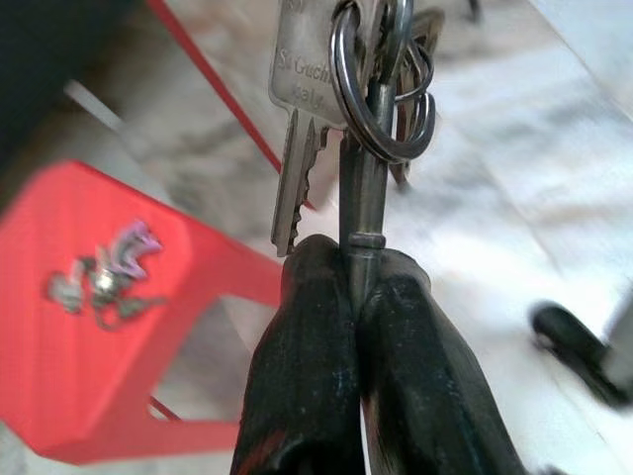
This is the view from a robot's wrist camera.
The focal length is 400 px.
Camera-to-spot at 365,297 range? A rough figure will do. Around 75 mm.
How far from the camera would you say the spot at 586,237 is? A rough figure will do. Roughly 736 mm from the viewpoint.
What is the Euclidean distance between the spot at 365,297 and the spot at 352,95? A rough figure will do. About 38 mm apart.
